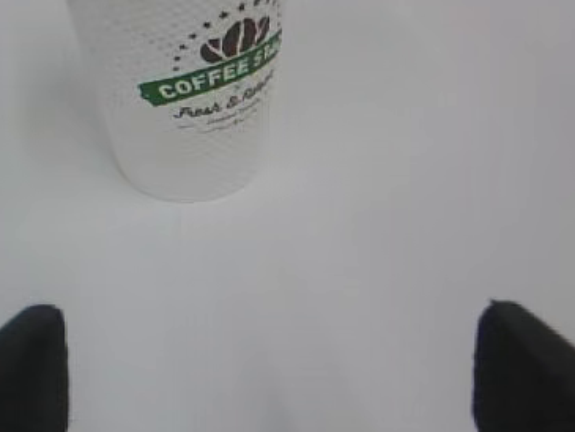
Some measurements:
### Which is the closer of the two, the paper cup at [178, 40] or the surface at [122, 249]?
The paper cup at [178, 40]

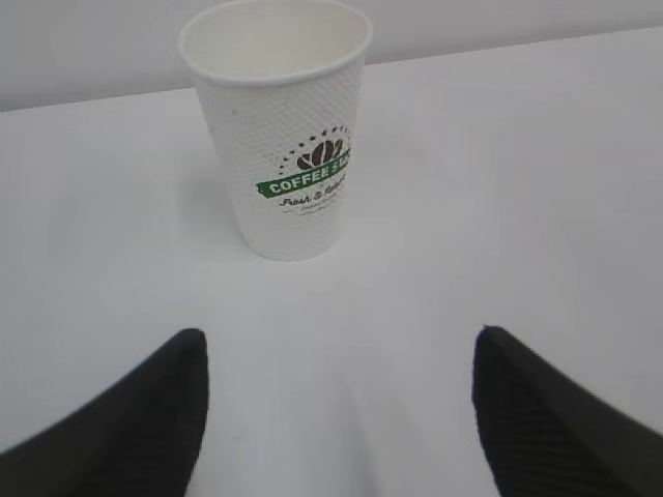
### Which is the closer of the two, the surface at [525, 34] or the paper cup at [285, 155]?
The paper cup at [285, 155]

